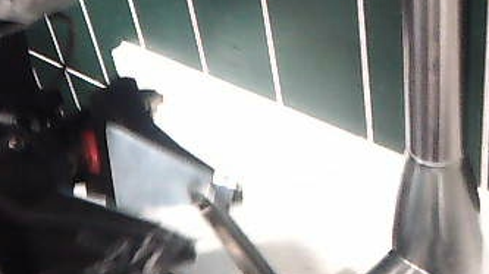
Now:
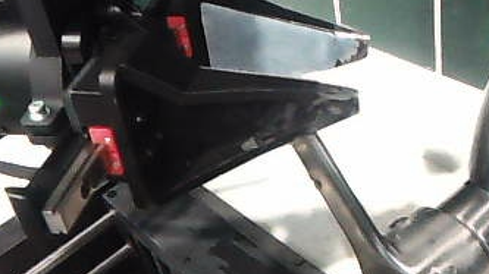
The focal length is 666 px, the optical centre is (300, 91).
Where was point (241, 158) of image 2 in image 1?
moved
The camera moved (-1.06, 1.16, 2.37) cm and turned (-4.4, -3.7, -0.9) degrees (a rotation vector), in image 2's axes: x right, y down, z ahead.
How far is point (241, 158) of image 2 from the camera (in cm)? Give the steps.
Match in image 1: it moved, so can't triangulate
Estimated depth ≈ 25.3 cm
